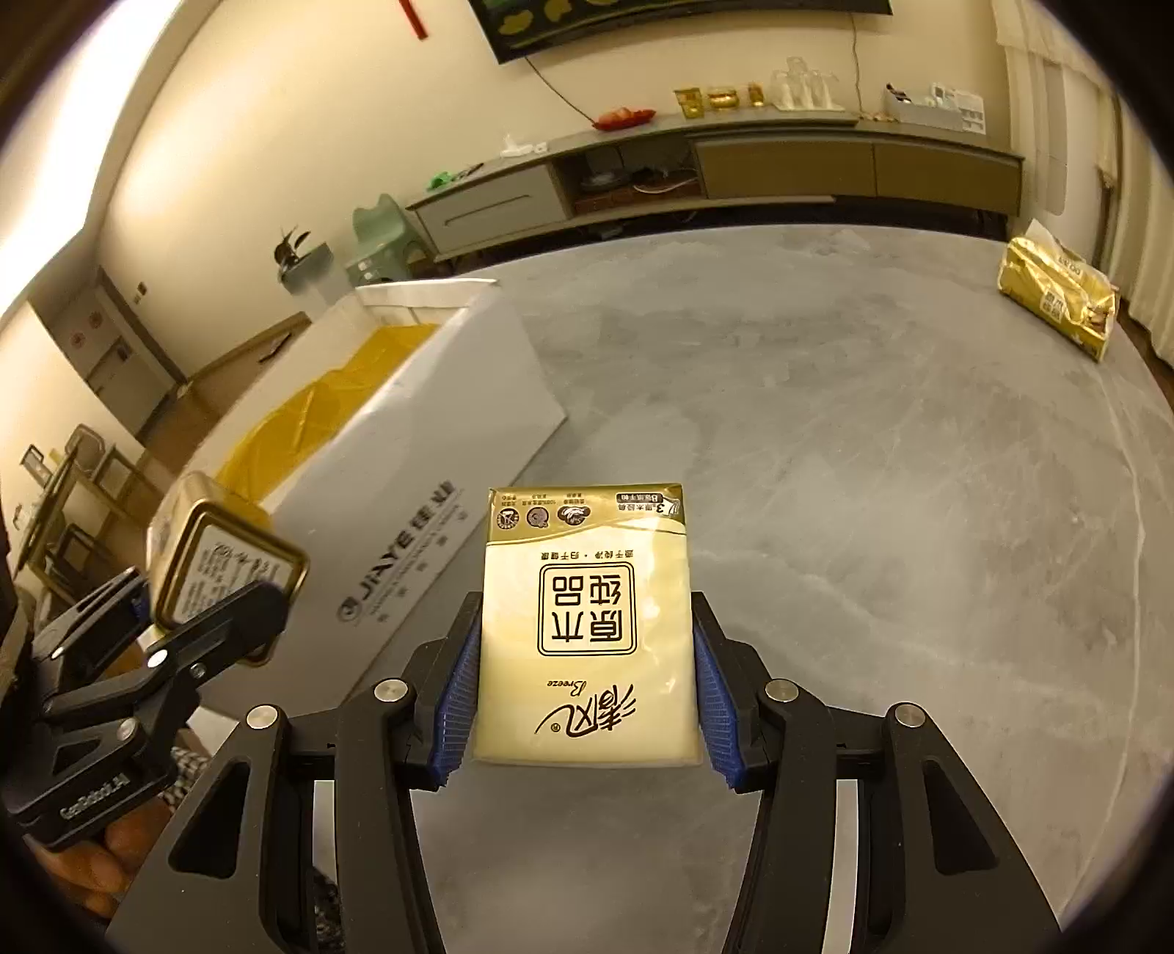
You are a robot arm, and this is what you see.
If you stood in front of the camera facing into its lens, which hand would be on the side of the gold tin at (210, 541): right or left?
right
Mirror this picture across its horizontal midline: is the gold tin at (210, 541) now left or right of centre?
left
